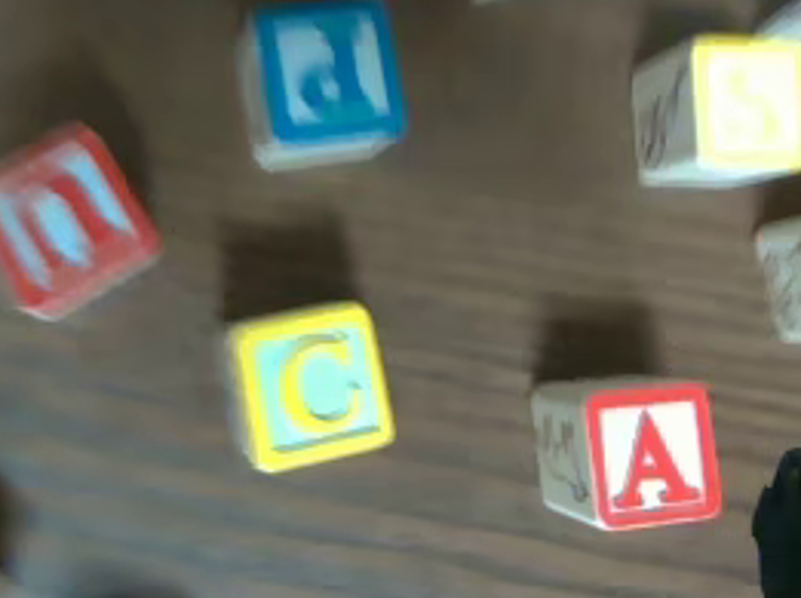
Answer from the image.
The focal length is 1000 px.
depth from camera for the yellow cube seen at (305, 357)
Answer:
The z-distance from the camera to the yellow cube seen at (305, 357) is 208 mm.
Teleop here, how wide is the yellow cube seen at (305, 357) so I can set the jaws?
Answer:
The width across the yellow cube seen at (305, 357) works out to 31 mm.
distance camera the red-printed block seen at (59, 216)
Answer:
The red-printed block seen at (59, 216) appears at a camera distance of 205 mm.
